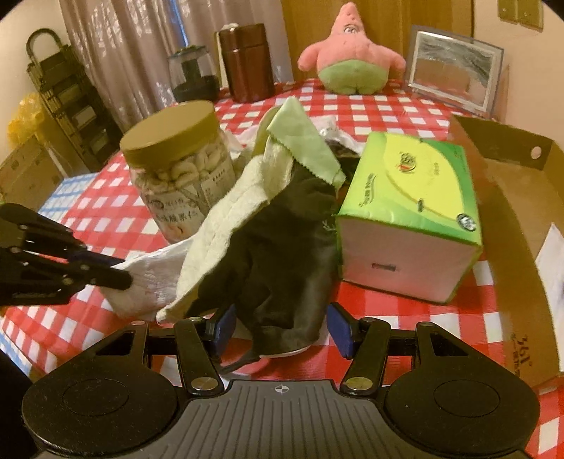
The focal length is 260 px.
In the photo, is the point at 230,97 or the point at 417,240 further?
the point at 230,97

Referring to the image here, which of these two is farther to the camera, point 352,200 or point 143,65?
point 143,65

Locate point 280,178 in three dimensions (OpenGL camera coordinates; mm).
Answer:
(-1, 54, -211)

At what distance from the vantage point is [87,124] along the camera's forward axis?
1571 millimetres

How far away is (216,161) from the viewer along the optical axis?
21.0cm

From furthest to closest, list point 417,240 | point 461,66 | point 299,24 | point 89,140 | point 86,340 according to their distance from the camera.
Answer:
point 89,140 → point 299,24 → point 461,66 → point 86,340 → point 417,240

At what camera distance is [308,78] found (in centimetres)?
60.7

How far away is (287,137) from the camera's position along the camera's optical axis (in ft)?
0.720

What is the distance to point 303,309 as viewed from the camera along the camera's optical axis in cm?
18.5

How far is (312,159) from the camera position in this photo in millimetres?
232

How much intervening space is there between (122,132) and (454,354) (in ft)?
8.254

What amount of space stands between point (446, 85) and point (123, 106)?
216.3 centimetres

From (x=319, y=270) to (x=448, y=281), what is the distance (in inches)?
3.89

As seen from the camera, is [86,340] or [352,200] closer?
[352,200]

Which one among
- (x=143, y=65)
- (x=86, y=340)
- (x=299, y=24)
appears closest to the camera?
(x=86, y=340)

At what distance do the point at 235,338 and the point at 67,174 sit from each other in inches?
81.68

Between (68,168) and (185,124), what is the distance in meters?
2.025

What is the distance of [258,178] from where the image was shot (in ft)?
0.594

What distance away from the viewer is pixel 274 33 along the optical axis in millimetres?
1112

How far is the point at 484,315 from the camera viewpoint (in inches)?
6.56

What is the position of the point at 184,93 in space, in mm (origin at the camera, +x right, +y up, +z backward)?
(-242, 376, -549)

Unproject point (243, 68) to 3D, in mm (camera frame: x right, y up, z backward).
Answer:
(-85, 392, -490)

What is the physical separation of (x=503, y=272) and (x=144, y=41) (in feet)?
6.581
